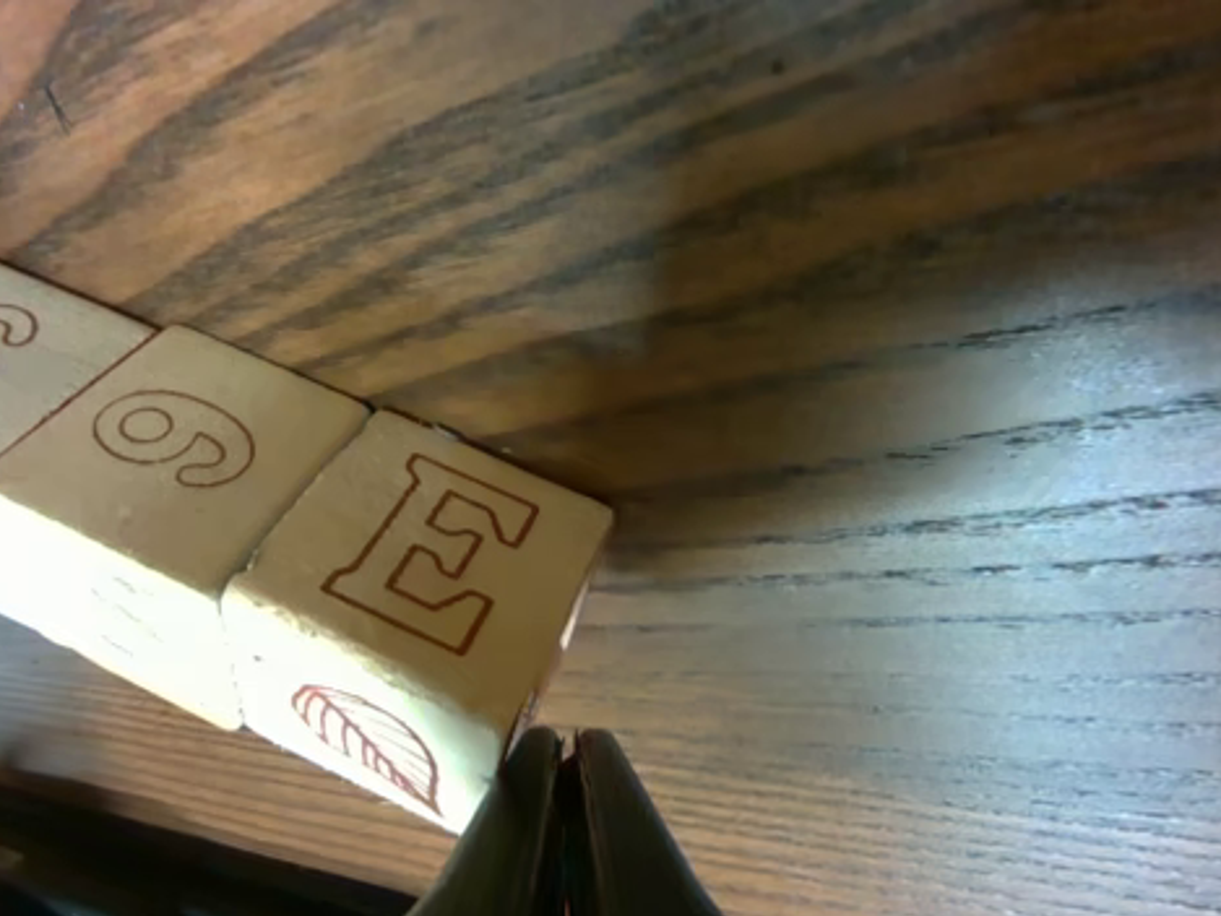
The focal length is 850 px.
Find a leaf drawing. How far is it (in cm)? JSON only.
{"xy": [365, 732], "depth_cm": 8.5}
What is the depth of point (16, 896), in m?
0.290
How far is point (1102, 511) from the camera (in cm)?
7.5
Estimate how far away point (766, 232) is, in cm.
7.0
